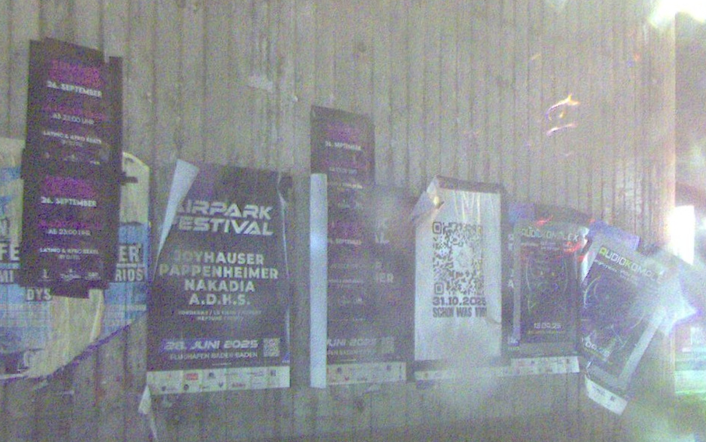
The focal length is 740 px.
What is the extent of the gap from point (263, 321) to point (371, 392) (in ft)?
2.04

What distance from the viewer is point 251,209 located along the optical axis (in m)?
2.94

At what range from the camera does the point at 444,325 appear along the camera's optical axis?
3476 mm

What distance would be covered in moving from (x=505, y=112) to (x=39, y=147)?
2286 mm

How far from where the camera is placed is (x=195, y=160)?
2.82 meters

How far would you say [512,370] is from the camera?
3700 millimetres

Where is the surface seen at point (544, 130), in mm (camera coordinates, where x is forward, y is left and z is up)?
(3978, -983, 438)

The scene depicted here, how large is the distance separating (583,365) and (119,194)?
257 centimetres

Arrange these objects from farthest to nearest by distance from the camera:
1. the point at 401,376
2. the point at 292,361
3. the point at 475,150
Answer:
the point at 475,150
the point at 401,376
the point at 292,361

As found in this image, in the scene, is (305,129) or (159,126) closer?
(159,126)

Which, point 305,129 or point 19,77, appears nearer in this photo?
point 19,77

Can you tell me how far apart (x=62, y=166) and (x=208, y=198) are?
560 mm

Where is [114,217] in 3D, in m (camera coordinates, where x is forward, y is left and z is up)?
(2.59, 0.85, 0.01)

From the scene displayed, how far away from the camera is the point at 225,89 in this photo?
9.52 feet

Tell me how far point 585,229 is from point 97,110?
2.50 m

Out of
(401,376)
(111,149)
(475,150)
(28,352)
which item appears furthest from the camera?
(475,150)

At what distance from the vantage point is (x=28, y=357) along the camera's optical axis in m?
2.37

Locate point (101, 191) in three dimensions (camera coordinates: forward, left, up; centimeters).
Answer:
(256, 88, 10)

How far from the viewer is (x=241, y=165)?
9.53ft

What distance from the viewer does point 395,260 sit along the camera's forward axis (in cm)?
331

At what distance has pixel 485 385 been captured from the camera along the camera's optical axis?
360 centimetres

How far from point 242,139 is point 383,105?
74cm

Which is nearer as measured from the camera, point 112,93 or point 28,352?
point 28,352
